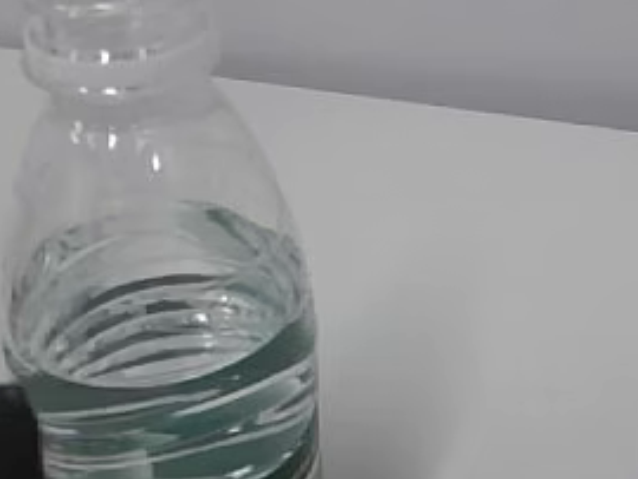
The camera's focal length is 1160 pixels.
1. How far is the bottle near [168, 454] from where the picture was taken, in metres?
0.212m from the camera.
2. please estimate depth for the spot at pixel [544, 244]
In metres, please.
Roughly 0.416m.
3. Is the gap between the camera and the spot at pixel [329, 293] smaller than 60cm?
yes
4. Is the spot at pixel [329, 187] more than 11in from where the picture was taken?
yes
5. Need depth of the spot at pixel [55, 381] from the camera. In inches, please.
8.3in from the camera.
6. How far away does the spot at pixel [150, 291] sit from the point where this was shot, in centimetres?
Approximately 20.8cm.
